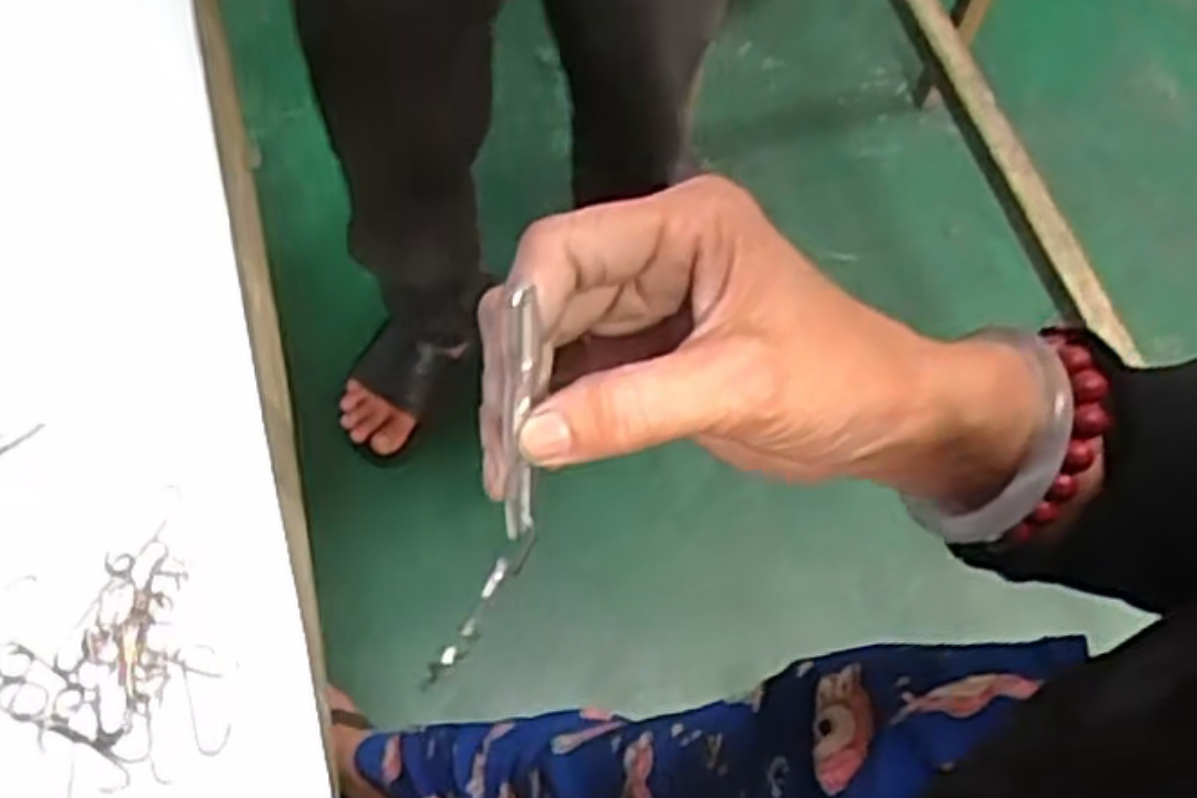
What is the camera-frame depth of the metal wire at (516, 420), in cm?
27.3
